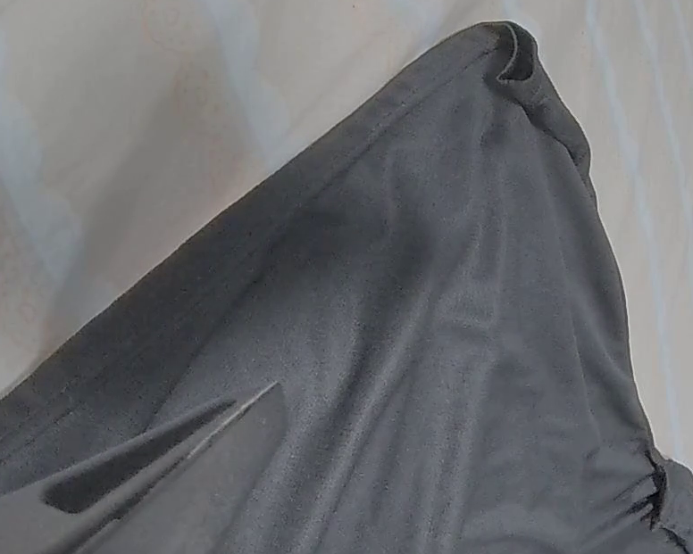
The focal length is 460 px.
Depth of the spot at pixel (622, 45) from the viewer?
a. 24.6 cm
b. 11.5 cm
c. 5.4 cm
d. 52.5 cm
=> a
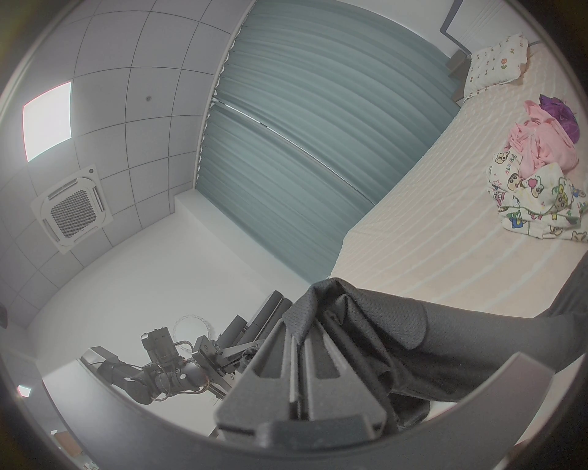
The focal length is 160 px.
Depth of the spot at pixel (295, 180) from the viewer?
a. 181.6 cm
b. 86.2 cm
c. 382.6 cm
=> a
